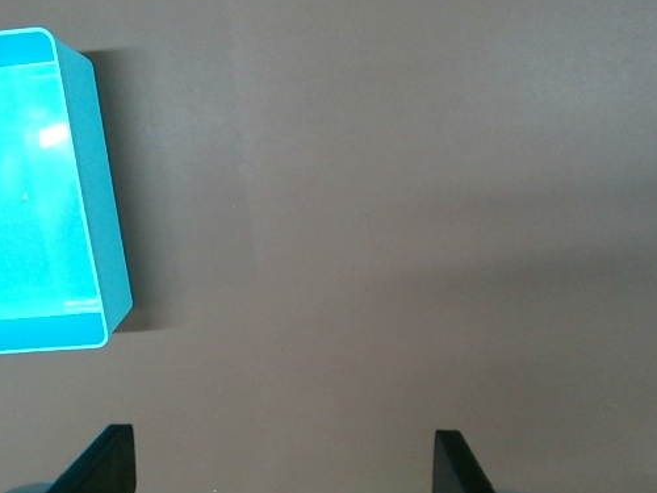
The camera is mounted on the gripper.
What's the camera's distance to the spot at column 292, row 176?
roughly 60.1cm
What's the depth to the spot at column 352, row 55?
roughly 57.7cm
If I drew a straight line from the spot at column 188, row 477 to the spot at column 397, row 464, how long would it be?
roughly 28.5cm
Which is closer to where the photo was taken from, the spot at column 397, row 464 or the spot at column 365, row 11?
the spot at column 365, row 11
distance from camera to the spot at column 26, row 130?
roughly 59.2cm
How far would I have to move to get from the spot at column 352, row 55 to the spot at column 292, row 176 in a straight line?
roughly 15.0cm
